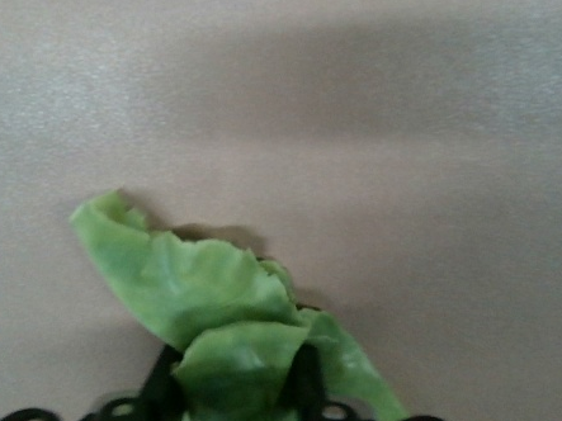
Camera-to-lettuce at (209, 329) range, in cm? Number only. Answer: 13.6
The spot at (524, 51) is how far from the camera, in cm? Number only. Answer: 13.4
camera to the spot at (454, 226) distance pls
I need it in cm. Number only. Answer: 14.6
